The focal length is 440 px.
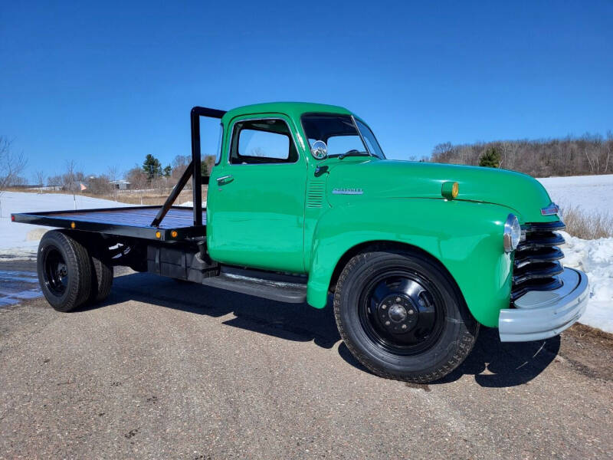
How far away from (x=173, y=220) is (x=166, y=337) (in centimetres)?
177

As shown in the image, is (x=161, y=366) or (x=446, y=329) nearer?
(x=446, y=329)

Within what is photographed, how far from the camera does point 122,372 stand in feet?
11.2

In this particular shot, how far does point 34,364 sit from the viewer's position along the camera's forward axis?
11.7 ft

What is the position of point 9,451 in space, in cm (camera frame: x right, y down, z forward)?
(-160, 120, 235)

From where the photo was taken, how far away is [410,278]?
10.3 feet

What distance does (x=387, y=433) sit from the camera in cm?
252

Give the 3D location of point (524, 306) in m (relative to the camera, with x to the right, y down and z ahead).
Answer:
(1.41, 0.49, 2.82)

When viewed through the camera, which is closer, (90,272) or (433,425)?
(433,425)

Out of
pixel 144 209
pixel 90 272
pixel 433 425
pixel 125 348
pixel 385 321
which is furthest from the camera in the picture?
pixel 144 209

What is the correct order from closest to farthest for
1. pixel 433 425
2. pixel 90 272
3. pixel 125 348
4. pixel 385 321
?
1. pixel 433 425
2. pixel 385 321
3. pixel 125 348
4. pixel 90 272

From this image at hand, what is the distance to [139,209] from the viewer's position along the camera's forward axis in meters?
7.24

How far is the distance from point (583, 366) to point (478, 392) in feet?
3.51

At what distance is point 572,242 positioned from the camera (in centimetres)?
732

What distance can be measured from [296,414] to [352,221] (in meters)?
1.38

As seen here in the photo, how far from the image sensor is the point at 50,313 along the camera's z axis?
200 inches

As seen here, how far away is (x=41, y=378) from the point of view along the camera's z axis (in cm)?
330

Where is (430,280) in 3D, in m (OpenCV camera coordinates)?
(0.86, 0.35, 3.03)

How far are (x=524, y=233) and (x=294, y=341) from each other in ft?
7.20

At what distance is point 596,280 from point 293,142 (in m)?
3.97

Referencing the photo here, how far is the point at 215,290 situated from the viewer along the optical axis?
6.09 m

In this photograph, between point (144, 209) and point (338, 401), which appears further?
point (144, 209)

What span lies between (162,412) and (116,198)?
1584 inches
